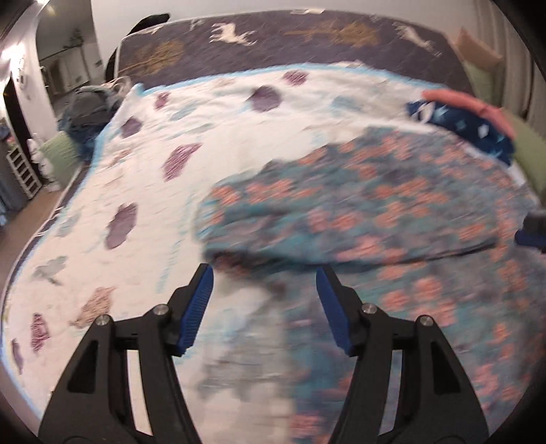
Prompt: how much deeper in the frame is the surface at column 234, row 68 than the surface at column 414, row 181
Roughly is fine.
Response: Roughly 49 centimeters

Prompt: Using depth, how far is the surface at column 200, row 352 from the surface at column 341, row 190? Roughly is fine.
Response: Roughly 20 centimeters

Prompt: What's the spatial distance between the surface at column 414, row 181 and the surface at column 259, row 99? Roughly is fine.
Response: Roughly 53 centimeters

Prompt: What depth does the camera see the surface at column 135, row 103 at? Roughly is fine.
Response: Roughly 67 centimeters

